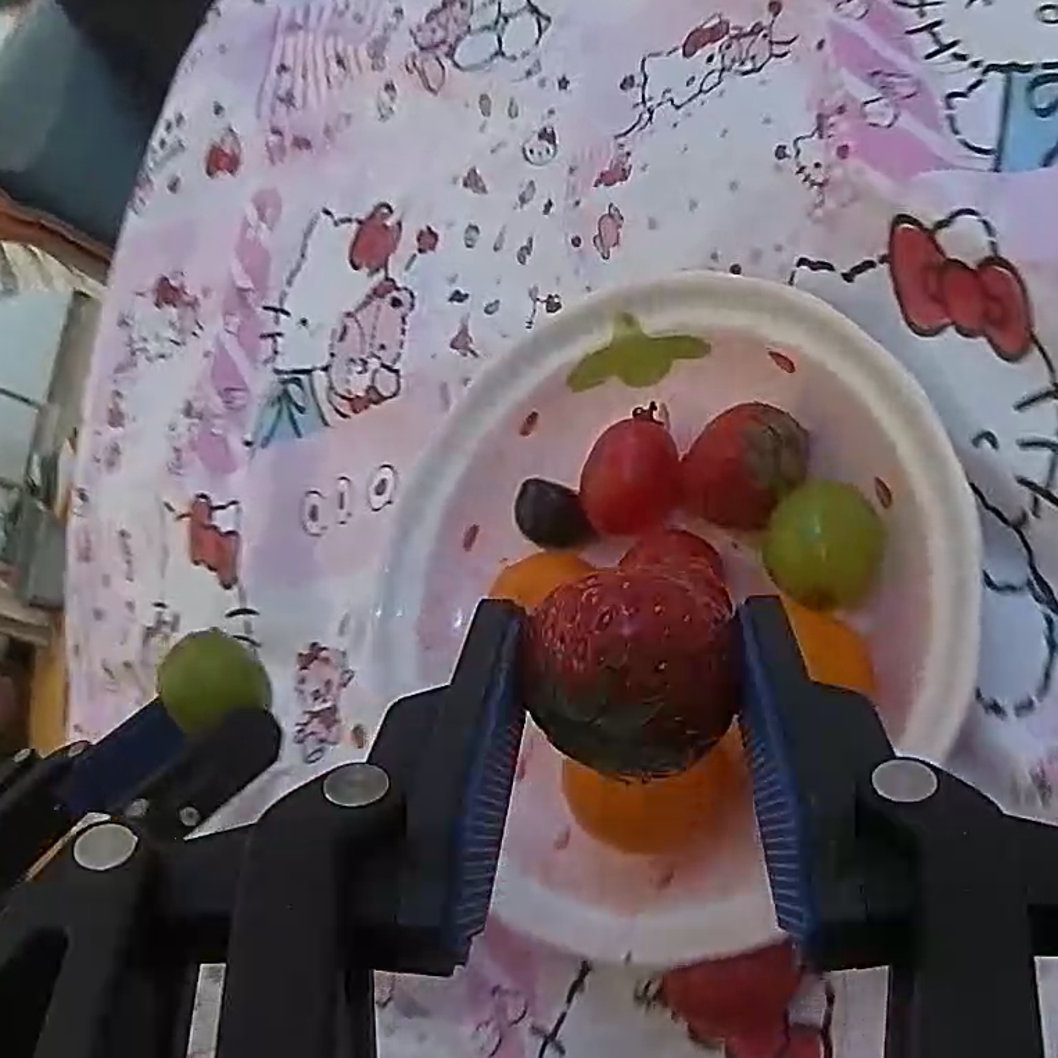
Turn the picture a full 360 degrees. Is the large strawberry @ (630, 675) now to the right or left of the green fruit @ (821, 538)?
left
If you cropped inward from the left edge of this photo, which would be cut off first, the green fruit @ (821, 538) or the large strawberry @ (630, 675)?
the large strawberry
Consider two claims. First: the green fruit @ (821, 538) is farther from the lens than the large strawberry @ (630, 675). Second: the large strawberry @ (630, 675) is farther from the lens than the green fruit @ (821, 538). Which one is wrong, the second claim or the first claim?
the second claim
To make the green fruit @ (821, 538) as far from the camera as the large strawberry @ (630, 675), which way would the green fruit @ (821, 538) need to move, toward the camera or away from the camera?
toward the camera
